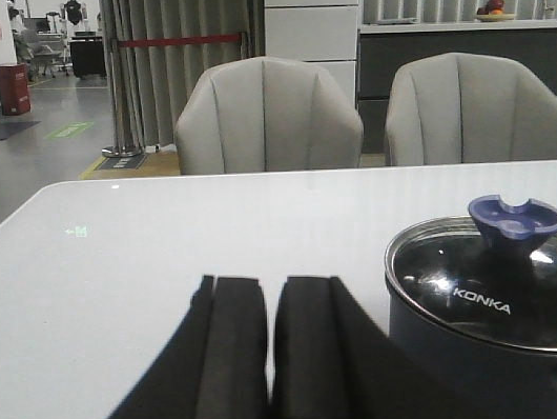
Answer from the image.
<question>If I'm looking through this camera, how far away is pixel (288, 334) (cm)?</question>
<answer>around 9.6 cm</answer>
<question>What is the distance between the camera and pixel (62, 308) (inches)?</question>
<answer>around 20.1 in</answer>
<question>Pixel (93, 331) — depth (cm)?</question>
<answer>around 47.5 cm</answer>
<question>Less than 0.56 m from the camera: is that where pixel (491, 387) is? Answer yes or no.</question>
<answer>yes</answer>
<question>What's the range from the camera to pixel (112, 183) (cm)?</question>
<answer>around 87.7 cm</answer>
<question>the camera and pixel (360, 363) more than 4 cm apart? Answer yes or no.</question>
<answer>yes</answer>
